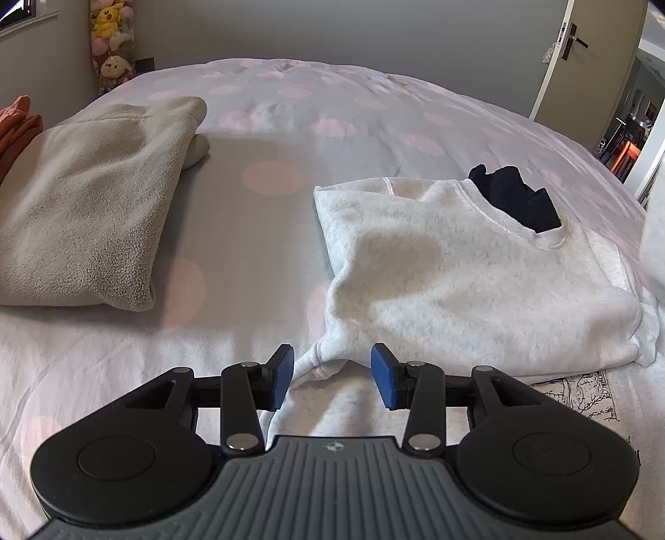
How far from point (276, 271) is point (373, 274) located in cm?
7.9

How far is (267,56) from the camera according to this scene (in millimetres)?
1318

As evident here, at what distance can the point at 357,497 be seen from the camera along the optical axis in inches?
1.77

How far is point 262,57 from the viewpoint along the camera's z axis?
4.335 feet

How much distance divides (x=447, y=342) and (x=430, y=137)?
0.43 meters

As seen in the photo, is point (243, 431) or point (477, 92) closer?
point (243, 431)

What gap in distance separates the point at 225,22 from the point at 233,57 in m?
0.22

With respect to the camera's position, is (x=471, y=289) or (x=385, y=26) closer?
(x=471, y=289)

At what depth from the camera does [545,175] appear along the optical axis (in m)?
0.50

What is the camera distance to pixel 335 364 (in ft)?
0.62

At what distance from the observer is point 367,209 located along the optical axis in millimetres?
275

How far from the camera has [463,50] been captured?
1.23 m

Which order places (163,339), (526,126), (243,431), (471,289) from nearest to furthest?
(243,431) → (163,339) → (471,289) → (526,126)

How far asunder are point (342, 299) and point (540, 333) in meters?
0.17

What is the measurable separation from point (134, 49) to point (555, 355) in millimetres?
2133

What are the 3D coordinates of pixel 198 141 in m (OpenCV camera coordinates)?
(-0.157, -0.160, 0.314)

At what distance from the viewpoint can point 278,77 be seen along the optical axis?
2.053ft

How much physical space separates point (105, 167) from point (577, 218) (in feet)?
2.21

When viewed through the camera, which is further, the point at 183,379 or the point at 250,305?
the point at 250,305

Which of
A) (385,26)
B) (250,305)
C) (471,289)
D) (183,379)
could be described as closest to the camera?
(183,379)

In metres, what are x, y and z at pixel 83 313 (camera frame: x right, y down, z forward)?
(-0.208, 0.030, 0.195)

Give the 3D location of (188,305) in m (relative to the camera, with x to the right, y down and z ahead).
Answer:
(-0.111, 0.021, 0.219)

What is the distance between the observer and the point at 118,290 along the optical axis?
0.563 feet
